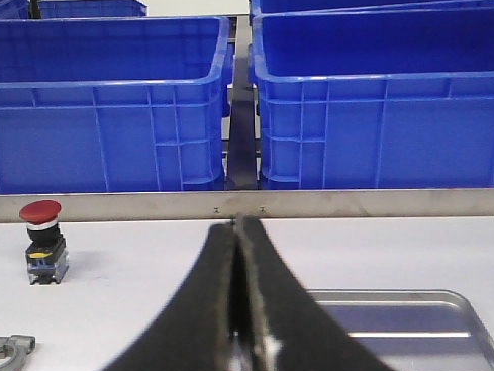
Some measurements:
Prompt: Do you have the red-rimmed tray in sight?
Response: no

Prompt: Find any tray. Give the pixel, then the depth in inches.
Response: (x=412, y=327), 16 inches

